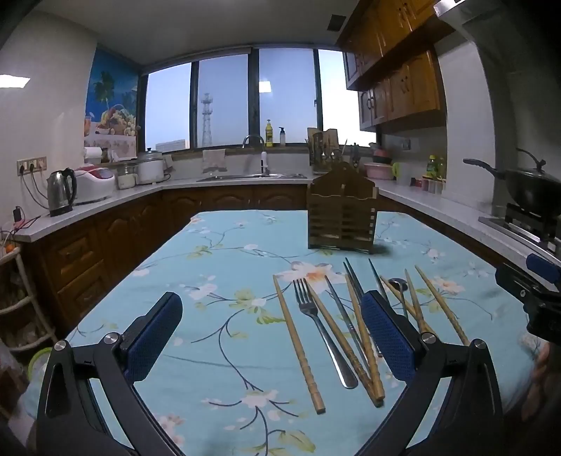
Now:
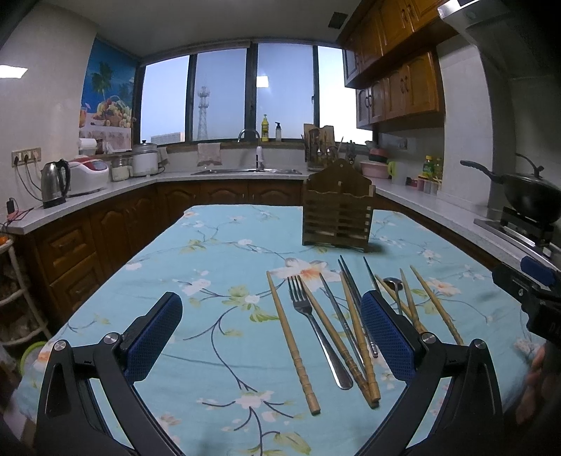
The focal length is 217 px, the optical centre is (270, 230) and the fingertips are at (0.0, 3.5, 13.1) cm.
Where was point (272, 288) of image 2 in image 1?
[278, 291]
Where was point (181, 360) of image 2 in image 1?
[188, 361]
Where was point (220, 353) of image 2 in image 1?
[227, 355]
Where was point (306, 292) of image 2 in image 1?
[312, 294]
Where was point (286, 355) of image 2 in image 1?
[291, 355]
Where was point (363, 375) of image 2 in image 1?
[368, 374]
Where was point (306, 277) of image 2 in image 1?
[312, 280]
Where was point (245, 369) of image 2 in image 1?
[252, 370]
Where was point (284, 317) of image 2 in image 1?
[290, 319]
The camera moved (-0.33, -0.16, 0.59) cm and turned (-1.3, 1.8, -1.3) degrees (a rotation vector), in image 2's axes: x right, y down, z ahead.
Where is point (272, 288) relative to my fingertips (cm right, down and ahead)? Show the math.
Match in image 1: (278, 291)
Lens distortion: small
With the camera's turn undone = (278, 291) rotated by (1.3, -1.8, 1.3) degrees = (270, 286)
Disparity in x = 270 - 272 = -2 px, too small to triangulate
Depth ≈ 30.3 cm
Right of the camera ≈ 0.3 cm
Down from the camera ≈ 8.3 cm
Offset = (right, down, depth) - fingertips = (0.3, 8.3, 30.3) - (0.0, 3.5, 13.1) = (0.3, 4.8, 17.2) cm
If I closed now, would that point be between the fingertips? no
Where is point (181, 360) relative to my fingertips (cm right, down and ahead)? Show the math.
Match in image 1: (188, 361)
Lens distortion: too large to triangulate
Depth ≈ 17.3 cm
Right of the camera ≈ -8.7 cm
Down from the camera ≈ 12.8 cm
Offset = (right, down, depth) - fingertips = (-8.7, 12.8, 17.3) - (0.0, 3.5, 13.1) = (-8.7, 9.3, 4.2) cm
If I closed now, would that point be between the fingertips? no
